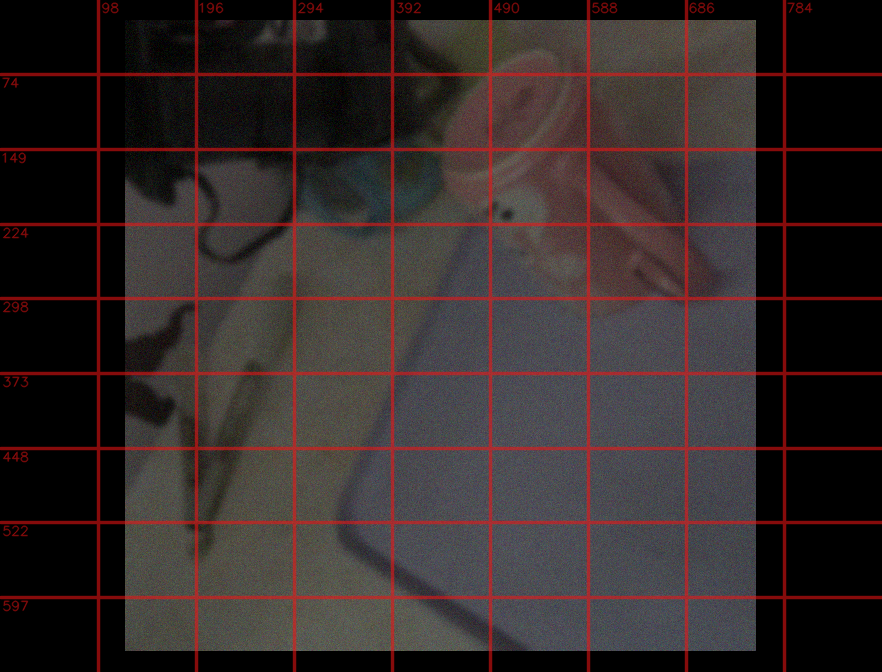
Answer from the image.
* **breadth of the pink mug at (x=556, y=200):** 0.08 m
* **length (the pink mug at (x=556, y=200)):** 0.14 m
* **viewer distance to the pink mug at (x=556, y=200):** 0.31 m
